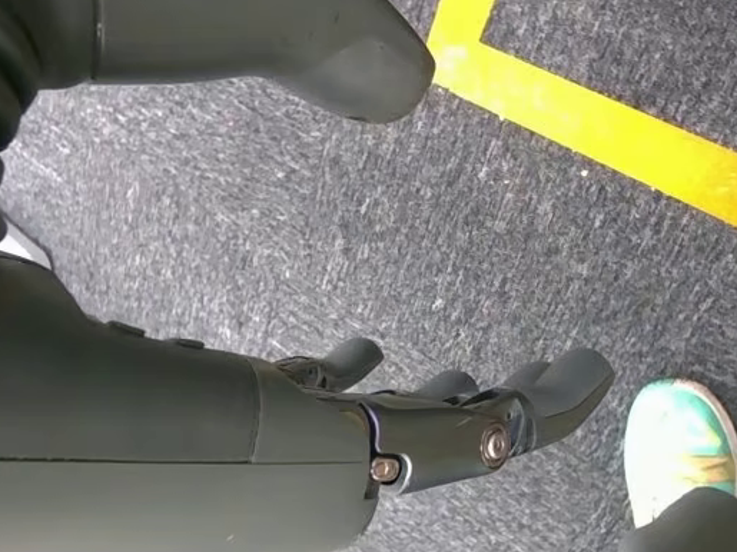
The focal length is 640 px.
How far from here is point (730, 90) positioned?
1.509 feet

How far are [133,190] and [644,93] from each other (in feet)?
2.03

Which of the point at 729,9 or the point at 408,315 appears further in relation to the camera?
the point at 408,315

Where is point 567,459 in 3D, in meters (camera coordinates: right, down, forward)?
(0.187, 0.173, 0.587)

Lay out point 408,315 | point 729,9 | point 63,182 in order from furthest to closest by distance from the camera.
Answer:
1. point 63,182
2. point 408,315
3. point 729,9

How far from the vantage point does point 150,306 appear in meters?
0.85

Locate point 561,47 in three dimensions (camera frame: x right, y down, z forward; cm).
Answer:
(16.6, -19.6, 53.0)

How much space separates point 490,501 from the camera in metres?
0.64

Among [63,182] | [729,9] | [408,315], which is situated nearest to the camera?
[729,9]

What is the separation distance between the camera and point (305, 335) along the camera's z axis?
72.2cm

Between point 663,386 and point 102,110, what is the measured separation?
0.73 meters

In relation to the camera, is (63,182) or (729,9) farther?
(63,182)

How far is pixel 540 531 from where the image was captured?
0.61 metres

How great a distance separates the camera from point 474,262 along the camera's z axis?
603 mm

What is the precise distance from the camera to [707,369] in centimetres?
50.4

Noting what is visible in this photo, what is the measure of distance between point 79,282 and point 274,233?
0.36 metres

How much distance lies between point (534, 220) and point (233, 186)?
1.160ft

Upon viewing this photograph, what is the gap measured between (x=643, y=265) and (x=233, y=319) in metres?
0.47

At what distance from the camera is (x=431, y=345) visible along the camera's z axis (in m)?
0.64

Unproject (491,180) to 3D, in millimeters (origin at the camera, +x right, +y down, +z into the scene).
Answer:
(114, -88, 582)

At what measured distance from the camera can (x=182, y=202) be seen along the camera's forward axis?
79.4cm

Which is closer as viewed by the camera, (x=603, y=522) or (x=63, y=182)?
(x=603, y=522)

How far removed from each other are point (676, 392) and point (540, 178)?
0.711 feet
